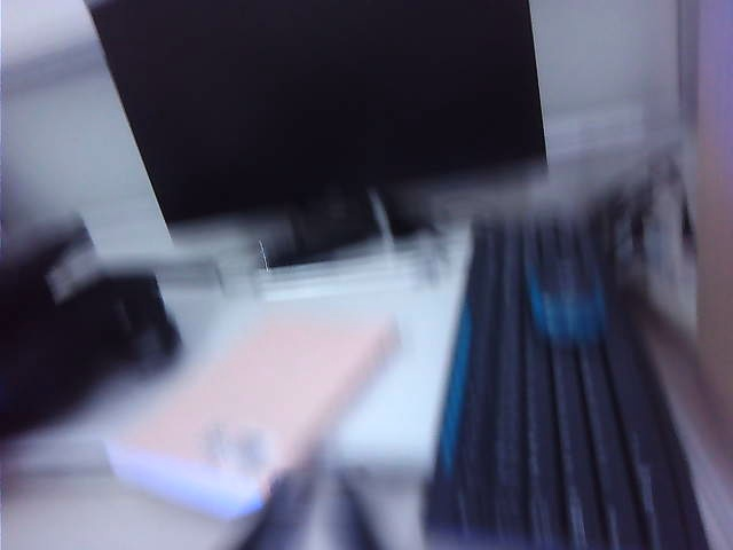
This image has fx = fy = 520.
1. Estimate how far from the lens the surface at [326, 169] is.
66.6 centimetres
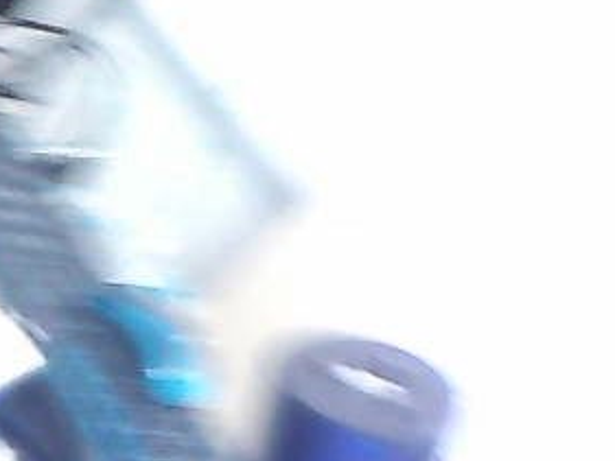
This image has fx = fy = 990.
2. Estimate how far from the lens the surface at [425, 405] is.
28.5 centimetres
